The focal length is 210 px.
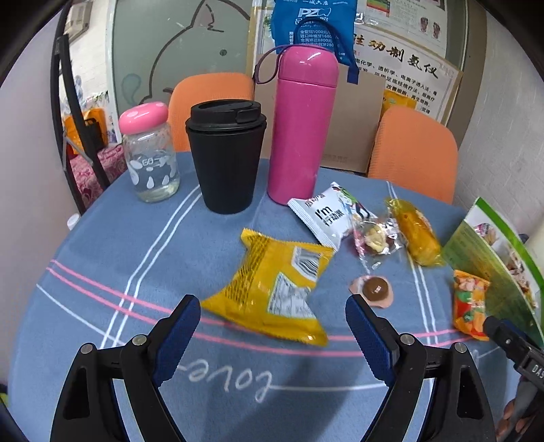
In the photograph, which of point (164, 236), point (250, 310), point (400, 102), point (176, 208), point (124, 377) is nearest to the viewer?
point (124, 377)

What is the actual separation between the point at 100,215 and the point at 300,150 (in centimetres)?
27.9

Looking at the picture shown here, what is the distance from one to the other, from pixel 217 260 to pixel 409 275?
0.213 metres

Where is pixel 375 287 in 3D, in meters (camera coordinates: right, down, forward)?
(0.097, 0.045, 0.177)

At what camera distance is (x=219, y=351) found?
138mm

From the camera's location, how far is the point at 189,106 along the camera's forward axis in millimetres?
598

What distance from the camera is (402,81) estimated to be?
555 millimetres

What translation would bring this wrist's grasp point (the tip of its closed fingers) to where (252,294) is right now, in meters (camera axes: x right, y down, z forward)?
(-0.013, 0.001, 0.001)

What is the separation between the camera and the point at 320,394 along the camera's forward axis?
0.120m

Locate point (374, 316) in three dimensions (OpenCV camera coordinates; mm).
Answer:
(47, 36, 84)

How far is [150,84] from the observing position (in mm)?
726

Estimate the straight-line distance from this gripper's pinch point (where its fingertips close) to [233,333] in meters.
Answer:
0.052

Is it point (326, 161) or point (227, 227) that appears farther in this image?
point (326, 161)

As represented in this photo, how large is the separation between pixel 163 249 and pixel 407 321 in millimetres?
259

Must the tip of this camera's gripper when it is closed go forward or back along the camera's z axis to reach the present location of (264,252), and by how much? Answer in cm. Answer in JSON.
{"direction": "forward", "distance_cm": 2.6}

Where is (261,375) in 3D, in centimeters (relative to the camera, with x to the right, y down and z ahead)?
(-0.8, 9.9, 12.9)

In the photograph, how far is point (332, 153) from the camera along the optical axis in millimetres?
640

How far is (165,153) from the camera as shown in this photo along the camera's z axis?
8.31 inches

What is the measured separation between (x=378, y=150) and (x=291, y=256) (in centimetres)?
52.6

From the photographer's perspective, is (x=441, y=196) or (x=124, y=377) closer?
(x=124, y=377)

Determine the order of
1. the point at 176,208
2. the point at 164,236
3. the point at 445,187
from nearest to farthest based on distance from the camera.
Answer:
the point at 164,236 → the point at 176,208 → the point at 445,187

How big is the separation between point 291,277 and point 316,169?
143 mm

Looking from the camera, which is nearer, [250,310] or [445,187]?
[250,310]

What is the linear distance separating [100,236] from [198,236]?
0.449 feet

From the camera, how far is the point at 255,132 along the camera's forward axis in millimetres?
179

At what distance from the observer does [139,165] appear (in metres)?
0.200

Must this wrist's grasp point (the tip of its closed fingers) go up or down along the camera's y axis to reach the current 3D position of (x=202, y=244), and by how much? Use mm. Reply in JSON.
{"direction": "up", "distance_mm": 29}
